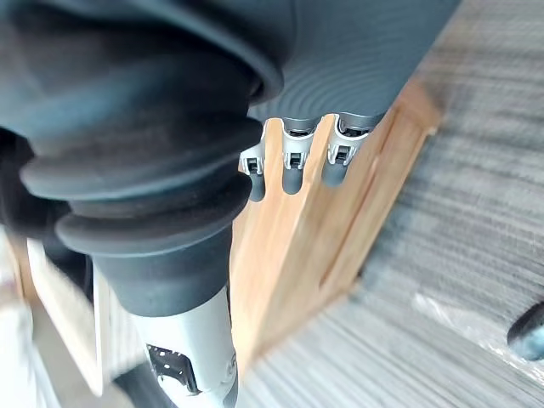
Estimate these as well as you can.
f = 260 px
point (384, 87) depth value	0.085m
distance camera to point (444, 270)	0.508m
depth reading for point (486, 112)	0.446m
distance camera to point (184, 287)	0.065m
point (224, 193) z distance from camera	0.063m
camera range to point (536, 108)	0.406m
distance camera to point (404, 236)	0.547m
